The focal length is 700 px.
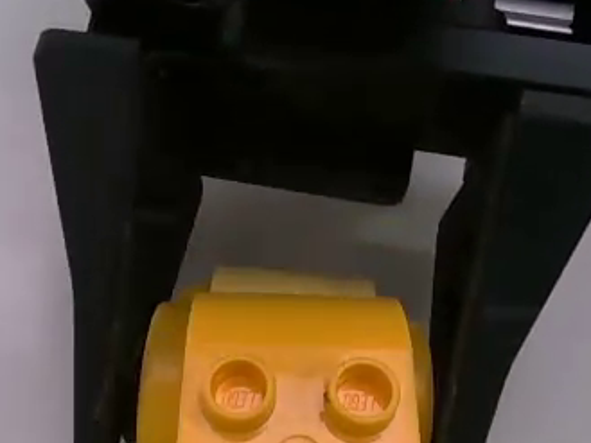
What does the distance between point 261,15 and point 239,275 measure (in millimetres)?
44

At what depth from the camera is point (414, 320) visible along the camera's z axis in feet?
0.578

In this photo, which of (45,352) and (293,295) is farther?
(45,352)

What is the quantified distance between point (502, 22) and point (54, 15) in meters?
0.174

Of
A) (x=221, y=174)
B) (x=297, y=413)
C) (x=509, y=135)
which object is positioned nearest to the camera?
(x=297, y=413)

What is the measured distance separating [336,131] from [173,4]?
4.0 cm

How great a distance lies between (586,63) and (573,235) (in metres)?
0.028

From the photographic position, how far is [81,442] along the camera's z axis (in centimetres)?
12.5

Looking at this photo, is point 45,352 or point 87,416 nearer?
point 87,416

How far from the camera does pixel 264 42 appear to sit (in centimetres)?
12.0

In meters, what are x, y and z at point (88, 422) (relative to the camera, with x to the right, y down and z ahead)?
(-0.037, 0.036, 0.124)

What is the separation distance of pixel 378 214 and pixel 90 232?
96 millimetres

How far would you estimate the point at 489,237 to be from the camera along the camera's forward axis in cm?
11.8

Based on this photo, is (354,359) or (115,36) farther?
(115,36)

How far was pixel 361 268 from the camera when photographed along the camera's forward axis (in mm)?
185

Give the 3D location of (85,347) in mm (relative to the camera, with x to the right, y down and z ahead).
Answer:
(-38, 23, 123)

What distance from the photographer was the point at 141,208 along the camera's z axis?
12.6 centimetres

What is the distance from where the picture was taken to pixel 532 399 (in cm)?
16.4

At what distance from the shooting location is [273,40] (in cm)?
12.0

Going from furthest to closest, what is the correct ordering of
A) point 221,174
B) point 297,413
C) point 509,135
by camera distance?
1. point 221,174
2. point 509,135
3. point 297,413

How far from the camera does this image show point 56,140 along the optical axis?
0.395 feet

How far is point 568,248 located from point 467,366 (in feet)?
0.085

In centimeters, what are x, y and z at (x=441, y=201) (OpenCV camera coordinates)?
(4.1, -0.5, 20.3)
